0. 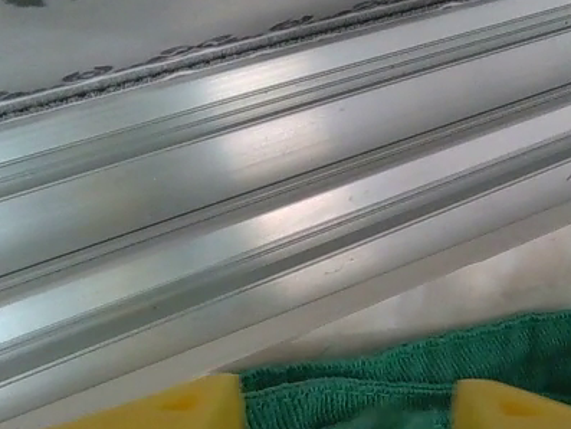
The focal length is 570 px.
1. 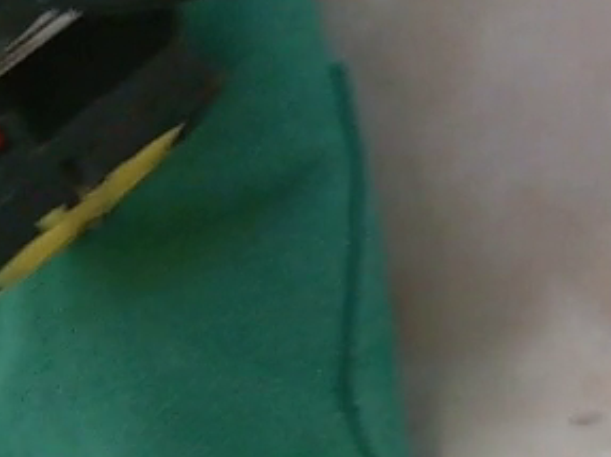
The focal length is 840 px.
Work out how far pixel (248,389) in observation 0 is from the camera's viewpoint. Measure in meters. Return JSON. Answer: {"value_m": 0.134}
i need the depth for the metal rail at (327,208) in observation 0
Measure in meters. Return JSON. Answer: {"value_m": 0.151}
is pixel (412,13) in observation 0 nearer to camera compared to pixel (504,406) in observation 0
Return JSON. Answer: {"value": false}
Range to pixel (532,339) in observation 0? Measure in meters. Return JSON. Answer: {"value_m": 0.158}
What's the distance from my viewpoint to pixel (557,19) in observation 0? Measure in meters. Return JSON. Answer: {"value_m": 0.183}
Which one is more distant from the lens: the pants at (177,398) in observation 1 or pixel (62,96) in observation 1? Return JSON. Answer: {"value": "pants at (177,398) in observation 1"}
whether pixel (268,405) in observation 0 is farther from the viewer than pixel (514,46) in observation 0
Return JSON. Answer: {"value": false}
